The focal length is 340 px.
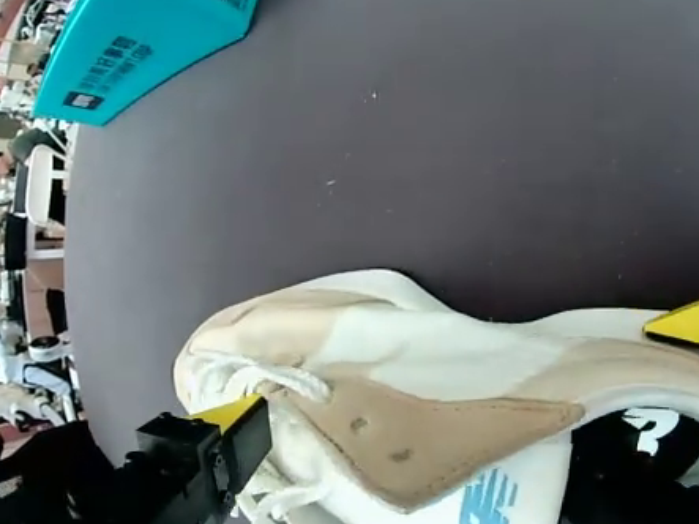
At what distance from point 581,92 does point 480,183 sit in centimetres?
7.3

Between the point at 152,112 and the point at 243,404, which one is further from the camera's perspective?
the point at 152,112

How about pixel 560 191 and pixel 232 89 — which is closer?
pixel 560 191

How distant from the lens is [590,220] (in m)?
0.121

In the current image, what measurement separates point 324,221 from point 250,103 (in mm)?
115

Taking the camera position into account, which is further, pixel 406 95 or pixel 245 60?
pixel 245 60

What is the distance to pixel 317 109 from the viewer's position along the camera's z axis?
0.189m

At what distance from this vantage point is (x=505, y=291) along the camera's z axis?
5.58 inches

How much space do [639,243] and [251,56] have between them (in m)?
0.283

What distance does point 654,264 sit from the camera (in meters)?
0.105

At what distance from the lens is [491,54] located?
0.454 feet

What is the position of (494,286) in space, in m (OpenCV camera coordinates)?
(0.067, 0.011, 0.144)

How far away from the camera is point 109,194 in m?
0.355

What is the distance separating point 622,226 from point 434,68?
0.124 metres

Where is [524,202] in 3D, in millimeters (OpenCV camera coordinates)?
(79, -28, 136)

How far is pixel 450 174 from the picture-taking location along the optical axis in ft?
0.501

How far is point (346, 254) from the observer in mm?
181

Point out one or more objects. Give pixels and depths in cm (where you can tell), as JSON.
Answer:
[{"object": "laces", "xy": [306, 382]}, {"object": "shoe", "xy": [439, 409], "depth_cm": 6.5}]
